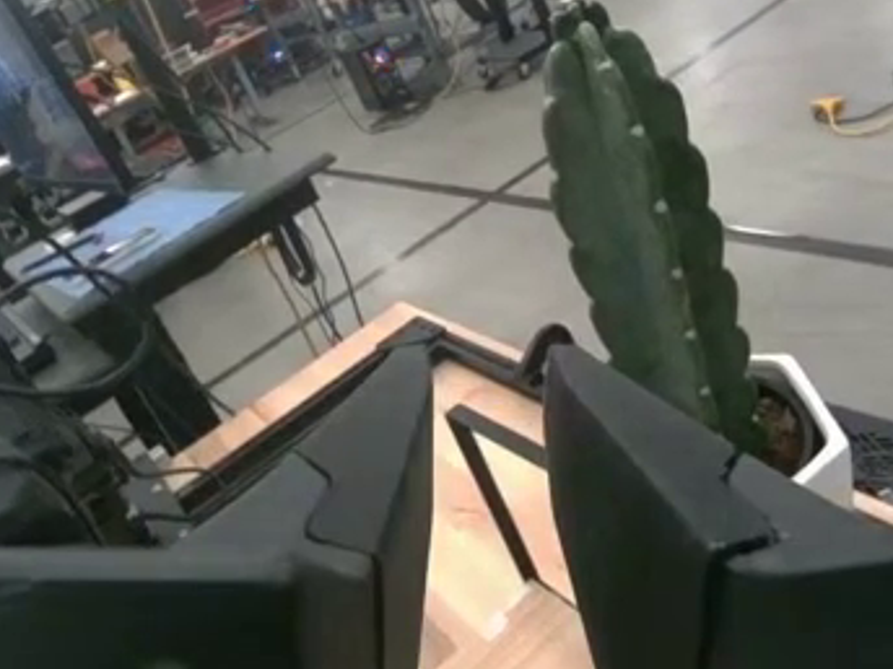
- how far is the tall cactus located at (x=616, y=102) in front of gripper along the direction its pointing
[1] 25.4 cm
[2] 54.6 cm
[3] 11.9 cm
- 1
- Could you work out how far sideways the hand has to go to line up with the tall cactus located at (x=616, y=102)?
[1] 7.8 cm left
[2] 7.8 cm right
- 2
